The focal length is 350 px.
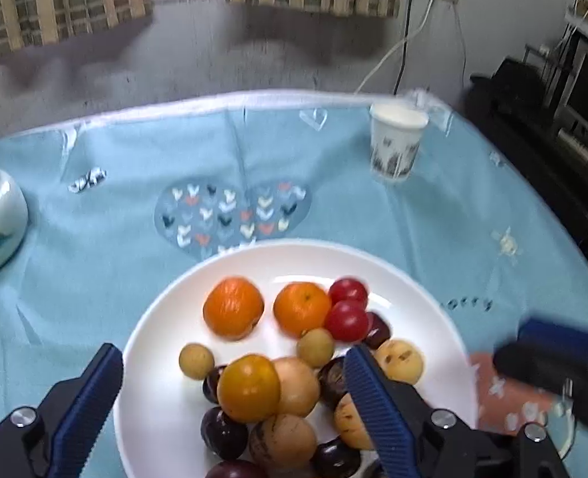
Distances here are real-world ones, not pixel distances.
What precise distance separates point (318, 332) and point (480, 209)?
0.977 feet

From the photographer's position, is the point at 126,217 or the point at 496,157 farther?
the point at 496,157

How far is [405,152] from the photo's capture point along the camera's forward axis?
39.3 centimetres

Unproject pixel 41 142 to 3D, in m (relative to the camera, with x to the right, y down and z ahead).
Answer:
(-0.374, -0.154, 0.417)

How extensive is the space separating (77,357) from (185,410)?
0.327 feet

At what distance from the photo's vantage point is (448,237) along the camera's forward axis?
0.37 m

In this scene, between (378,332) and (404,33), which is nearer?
(378,332)

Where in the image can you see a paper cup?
(397, 143)

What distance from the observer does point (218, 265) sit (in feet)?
0.90

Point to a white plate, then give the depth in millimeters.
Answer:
(164, 349), 233 millimeters

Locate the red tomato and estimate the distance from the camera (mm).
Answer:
[345, 320], 240 mm

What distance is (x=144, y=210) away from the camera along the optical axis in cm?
34.7

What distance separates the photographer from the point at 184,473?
182 millimetres

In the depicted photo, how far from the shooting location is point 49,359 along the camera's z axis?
0.22 meters

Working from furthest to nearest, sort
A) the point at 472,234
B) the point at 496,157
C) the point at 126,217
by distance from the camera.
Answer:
the point at 496,157, the point at 472,234, the point at 126,217

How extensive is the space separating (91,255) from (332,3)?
764 millimetres

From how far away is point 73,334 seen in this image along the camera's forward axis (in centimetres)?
23.9

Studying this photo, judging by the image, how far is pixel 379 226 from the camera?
368 mm

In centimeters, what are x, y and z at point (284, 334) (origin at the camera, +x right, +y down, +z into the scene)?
(-0.6, 7.4, 26.7)

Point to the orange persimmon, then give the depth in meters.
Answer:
(248, 387), 0.178 meters

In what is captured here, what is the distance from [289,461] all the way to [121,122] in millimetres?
486
